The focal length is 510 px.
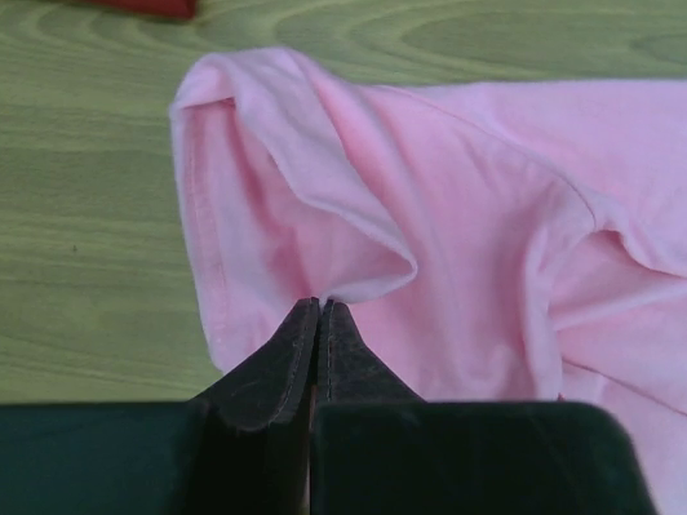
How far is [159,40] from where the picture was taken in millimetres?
228

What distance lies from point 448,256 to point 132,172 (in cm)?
15.2

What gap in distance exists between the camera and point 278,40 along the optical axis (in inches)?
8.76

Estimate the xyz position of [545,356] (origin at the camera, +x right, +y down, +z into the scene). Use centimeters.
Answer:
(7.7, 3.8, 19.2)

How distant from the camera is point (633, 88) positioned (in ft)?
0.662

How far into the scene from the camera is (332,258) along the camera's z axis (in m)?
0.222

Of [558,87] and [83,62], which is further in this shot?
[83,62]

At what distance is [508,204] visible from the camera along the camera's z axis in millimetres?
209

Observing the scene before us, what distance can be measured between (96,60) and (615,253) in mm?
245

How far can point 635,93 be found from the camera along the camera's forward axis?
20.2cm

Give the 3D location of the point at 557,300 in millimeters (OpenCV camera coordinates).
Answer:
(88, 18, 208)

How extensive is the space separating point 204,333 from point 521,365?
147 millimetres

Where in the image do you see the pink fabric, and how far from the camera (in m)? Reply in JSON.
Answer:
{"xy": [353, 260], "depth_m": 0.218}

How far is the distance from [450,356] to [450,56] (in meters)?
0.128

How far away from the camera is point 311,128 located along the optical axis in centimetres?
20.5

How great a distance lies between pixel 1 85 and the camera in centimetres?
23.9
